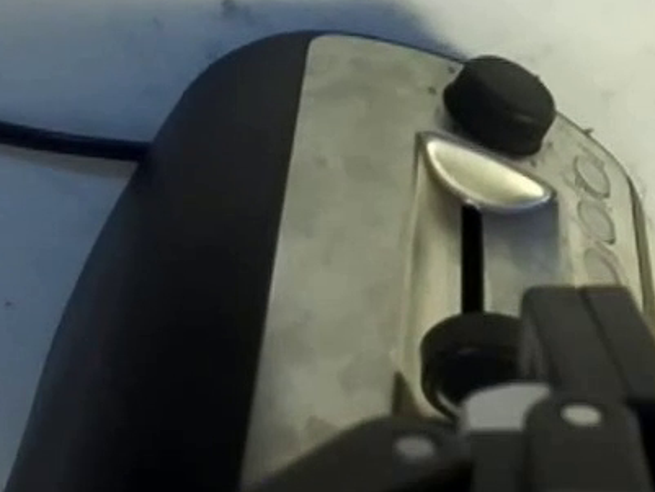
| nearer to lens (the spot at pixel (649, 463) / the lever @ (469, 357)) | the spot at pixel (649, 463) |
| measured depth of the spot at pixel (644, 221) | 35.0 cm |
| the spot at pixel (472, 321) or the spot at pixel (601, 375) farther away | the spot at pixel (472, 321) |
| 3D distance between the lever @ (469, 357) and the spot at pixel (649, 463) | 10.5 cm |
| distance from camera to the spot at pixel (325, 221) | 26.5 cm |
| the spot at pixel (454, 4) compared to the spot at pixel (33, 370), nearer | the spot at pixel (454, 4) |
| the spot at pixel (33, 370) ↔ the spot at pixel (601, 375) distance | 33.7 cm |
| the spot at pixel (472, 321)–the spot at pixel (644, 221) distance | 13.3 cm |
